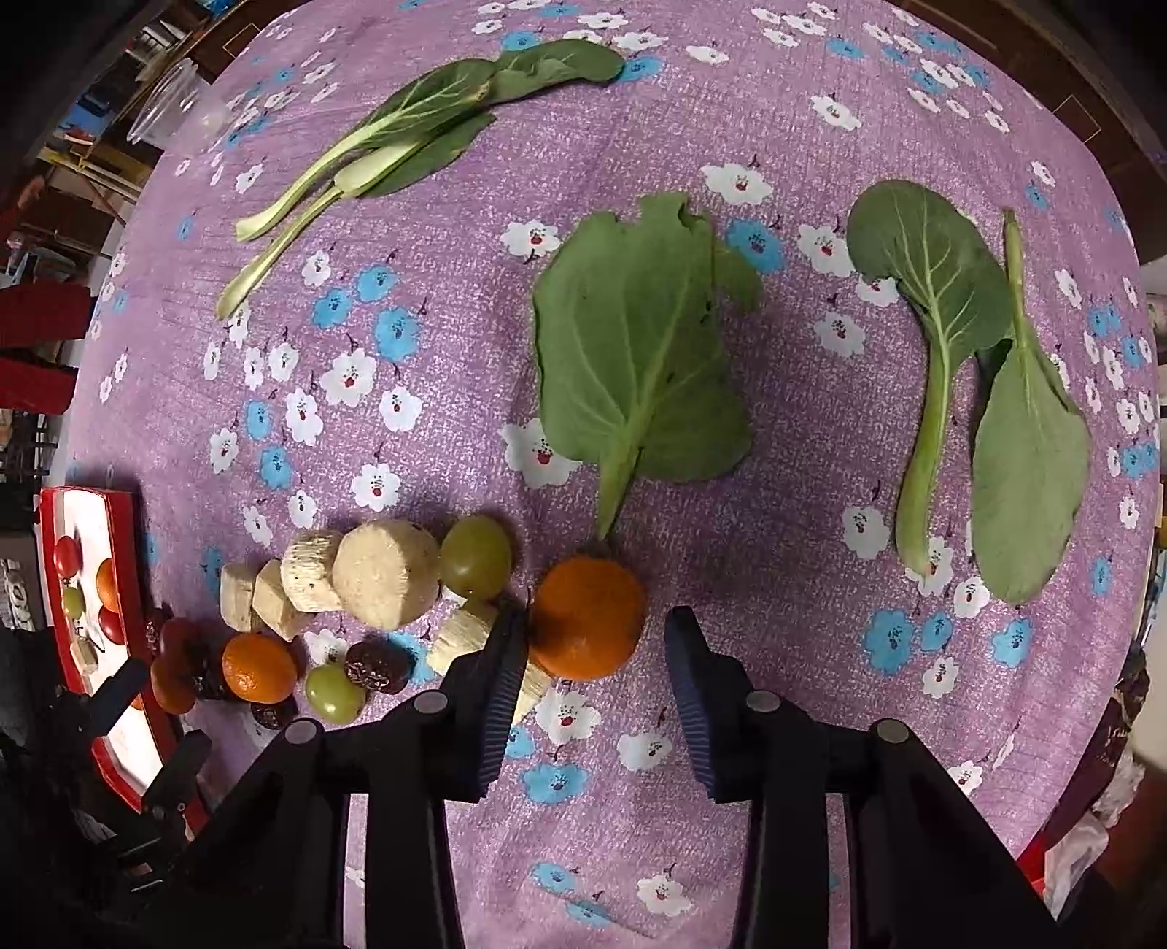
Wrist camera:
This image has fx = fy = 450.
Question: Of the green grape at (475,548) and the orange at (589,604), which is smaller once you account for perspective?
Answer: the green grape

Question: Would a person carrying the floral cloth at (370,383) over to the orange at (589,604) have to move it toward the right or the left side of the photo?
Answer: right

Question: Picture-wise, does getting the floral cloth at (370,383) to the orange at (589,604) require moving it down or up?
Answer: down

